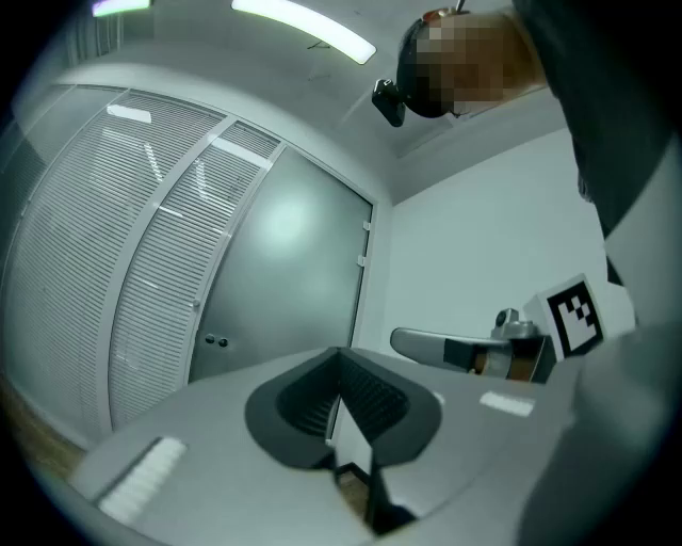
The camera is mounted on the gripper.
point 305,172–point 428,161 distance (cm):
139.1
farther of point 293,145 and point 428,161:
point 428,161
distance camera to point 192,283 (cm):
56.5
camera-to-point 305,172 distance (cm):
96.5
